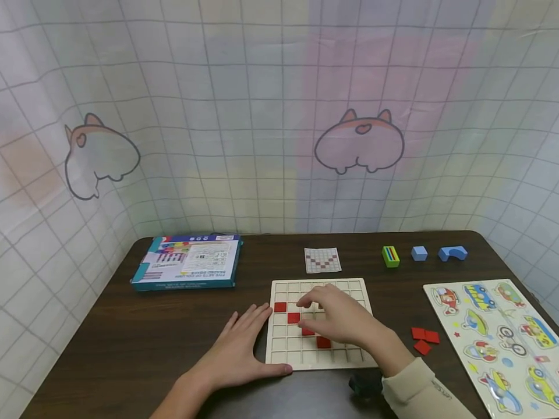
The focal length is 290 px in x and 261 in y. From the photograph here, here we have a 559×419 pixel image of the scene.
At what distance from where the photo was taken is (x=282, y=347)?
572 millimetres

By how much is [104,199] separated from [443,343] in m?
0.813

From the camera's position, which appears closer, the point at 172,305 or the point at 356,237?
the point at 172,305

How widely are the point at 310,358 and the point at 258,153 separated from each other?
1.639ft

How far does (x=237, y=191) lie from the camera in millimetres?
786

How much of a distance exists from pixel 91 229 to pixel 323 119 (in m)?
0.560

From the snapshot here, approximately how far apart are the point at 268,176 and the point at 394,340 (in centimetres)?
48.9

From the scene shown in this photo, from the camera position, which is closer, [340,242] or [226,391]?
[226,391]

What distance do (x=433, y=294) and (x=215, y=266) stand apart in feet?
1.727

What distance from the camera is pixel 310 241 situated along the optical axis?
84.6 cm

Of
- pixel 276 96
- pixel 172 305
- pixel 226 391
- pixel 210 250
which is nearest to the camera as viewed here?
pixel 226 391

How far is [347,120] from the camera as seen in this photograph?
0.628 m

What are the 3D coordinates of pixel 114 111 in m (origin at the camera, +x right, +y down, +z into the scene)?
(-0.338, -0.224, 0.644)

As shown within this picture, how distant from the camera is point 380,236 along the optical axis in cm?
84.6

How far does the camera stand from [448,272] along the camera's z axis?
2.315 feet

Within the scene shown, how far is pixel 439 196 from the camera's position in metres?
0.761

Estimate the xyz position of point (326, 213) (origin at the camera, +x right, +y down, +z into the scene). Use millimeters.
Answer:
(136, 13, 820)

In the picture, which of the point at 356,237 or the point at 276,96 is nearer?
the point at 276,96

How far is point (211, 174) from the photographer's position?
2.468ft

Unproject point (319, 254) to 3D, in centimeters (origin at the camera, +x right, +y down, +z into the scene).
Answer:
(11.2, 13.8, 78.6)

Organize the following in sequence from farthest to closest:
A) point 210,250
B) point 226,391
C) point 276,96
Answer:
point 210,250, point 276,96, point 226,391

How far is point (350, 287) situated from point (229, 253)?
320mm

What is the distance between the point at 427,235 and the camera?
0.837m
